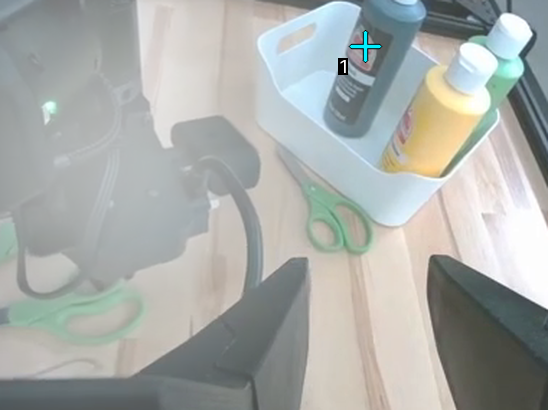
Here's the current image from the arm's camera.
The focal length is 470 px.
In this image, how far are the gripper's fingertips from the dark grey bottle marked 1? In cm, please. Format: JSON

{"estimate_cm": 31.0}

